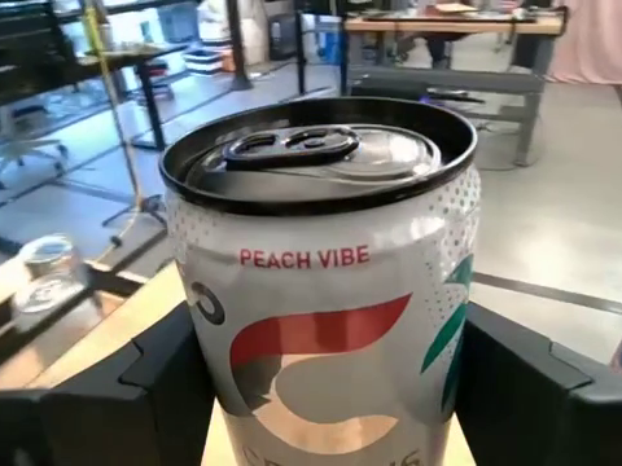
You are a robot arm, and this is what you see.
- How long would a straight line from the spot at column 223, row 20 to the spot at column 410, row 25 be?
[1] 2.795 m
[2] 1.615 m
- [1] 2.795 m
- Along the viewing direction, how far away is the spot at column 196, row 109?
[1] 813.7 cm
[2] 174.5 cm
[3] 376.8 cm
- [3] 376.8 cm
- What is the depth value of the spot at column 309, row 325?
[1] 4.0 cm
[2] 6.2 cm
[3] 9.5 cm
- [2] 6.2 cm
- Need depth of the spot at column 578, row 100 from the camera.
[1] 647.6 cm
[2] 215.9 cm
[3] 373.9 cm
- [3] 373.9 cm
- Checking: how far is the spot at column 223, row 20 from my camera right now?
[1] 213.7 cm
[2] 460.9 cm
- [2] 460.9 cm
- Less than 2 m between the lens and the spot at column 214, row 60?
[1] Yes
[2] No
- [2] No
